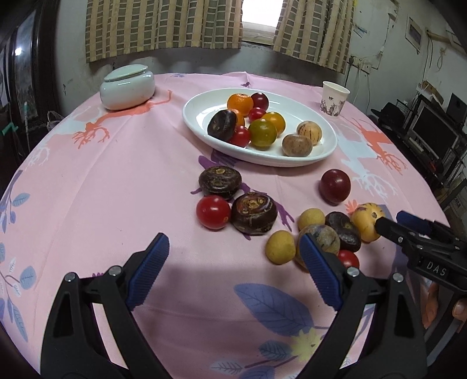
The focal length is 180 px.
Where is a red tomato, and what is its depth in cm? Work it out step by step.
Position in the image: (213, 211)
Endpoints: (212, 230), (214, 195)
Size in the image = √((214 - 212)² + (230 - 195)²) = 35 px
Physical size ≈ 3.0 cm
Distance = focal length × physical size / size in the image = 180 × 3.0 / 35 = 15.4 cm
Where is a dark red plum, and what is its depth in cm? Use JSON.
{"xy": [334, 186], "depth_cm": 17.9}
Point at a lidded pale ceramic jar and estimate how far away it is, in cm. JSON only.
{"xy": [127, 87], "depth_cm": 28.2}
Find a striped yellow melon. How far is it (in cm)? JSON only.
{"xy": [366, 220], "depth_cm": 14.9}
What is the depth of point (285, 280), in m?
0.130
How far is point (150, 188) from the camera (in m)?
0.179
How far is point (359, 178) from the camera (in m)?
0.234
